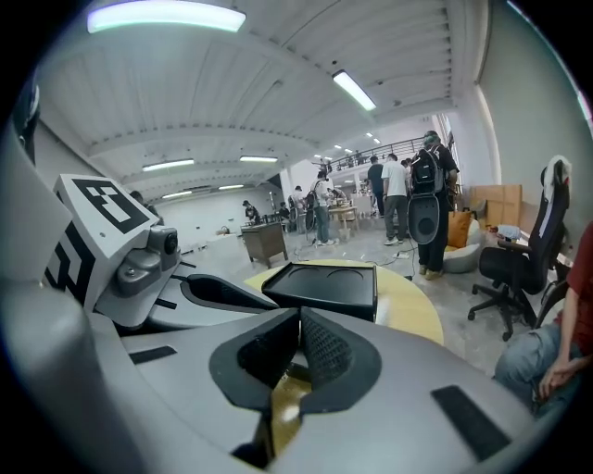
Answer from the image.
The container near 324,283 or the surface at 306,155, farther from camera?
The surface at 306,155.

Tell me the distance from the viewpoint to the surface at 379,311. A rough figure will do.
1ft.

Say the depth of the surface at 364,283. A rough figure will do.
1ft.

The surface at 234,215 — depth? A rough figure will do.
18ft.

Need depth of the surface at 285,139 from the camera. A rough figure will do.
11ft.

Which is nearer to the camera, would you say: the surface at 248,314 or the surface at 201,218?
The surface at 248,314.

